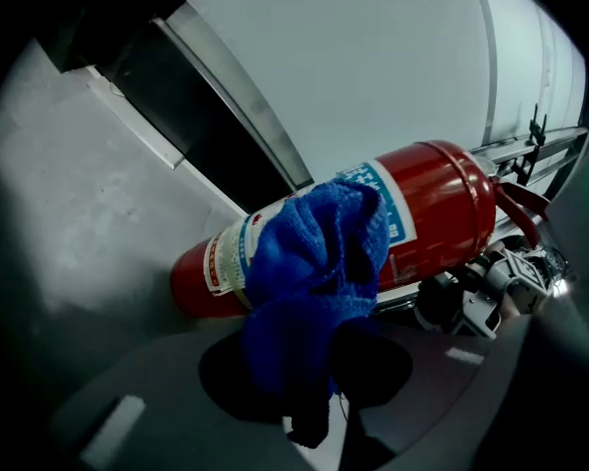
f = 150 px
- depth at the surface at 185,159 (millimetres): 291
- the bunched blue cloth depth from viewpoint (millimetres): 87
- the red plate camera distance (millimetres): Not in this picture.
